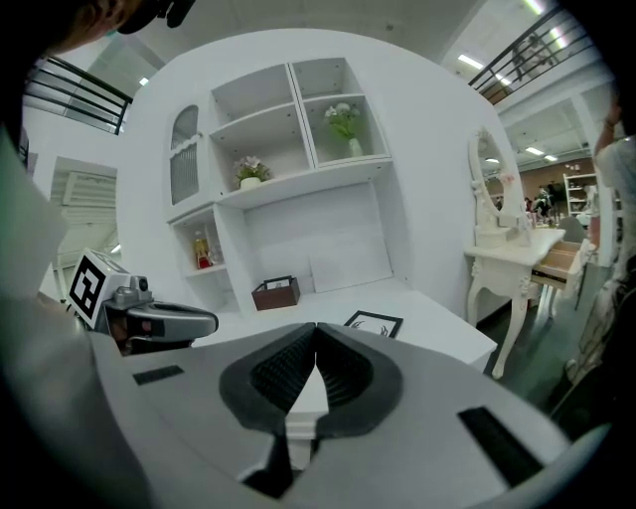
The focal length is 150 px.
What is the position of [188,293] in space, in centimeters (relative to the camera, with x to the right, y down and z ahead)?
(-61.3, 19.6, 55.9)

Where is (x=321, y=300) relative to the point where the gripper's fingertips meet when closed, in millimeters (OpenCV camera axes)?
(18, 165, 546)

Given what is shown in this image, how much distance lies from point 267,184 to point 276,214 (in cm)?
26.1

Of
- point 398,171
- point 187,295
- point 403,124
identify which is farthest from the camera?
point 403,124

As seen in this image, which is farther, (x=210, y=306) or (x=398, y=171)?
(x=210, y=306)

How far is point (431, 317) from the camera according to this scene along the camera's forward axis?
0.35 meters

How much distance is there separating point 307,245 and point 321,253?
3.23 inches

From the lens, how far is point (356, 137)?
1.776ft

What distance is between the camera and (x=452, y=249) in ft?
2.45

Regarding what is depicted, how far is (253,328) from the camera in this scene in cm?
51.3

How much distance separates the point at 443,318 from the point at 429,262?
1.777 ft

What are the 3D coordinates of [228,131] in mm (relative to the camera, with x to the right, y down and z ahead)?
(-397, -525, 490)

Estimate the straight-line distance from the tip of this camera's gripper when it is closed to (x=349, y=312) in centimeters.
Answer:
44.9

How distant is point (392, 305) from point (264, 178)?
75.3 cm

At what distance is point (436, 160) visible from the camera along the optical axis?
26.60 inches

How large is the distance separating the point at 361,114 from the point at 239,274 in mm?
875

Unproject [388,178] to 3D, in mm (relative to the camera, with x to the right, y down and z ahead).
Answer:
(279, -298, 541)

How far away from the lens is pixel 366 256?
0.74 m

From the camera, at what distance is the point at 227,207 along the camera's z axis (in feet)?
1.91

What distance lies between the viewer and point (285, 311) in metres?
0.61

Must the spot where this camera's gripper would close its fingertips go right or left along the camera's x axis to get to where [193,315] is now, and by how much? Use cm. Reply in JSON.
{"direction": "left", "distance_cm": 13.2}

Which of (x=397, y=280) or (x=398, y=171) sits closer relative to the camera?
(x=398, y=171)

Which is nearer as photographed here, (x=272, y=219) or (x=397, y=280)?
(x=397, y=280)

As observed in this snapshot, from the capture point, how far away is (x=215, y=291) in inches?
28.61

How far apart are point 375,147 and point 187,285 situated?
1.03 m

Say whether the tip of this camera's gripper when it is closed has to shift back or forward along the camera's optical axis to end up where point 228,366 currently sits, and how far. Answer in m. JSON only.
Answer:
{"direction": "back", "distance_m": 0.062}

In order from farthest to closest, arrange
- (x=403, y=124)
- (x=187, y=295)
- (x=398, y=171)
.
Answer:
(x=403, y=124) > (x=187, y=295) > (x=398, y=171)
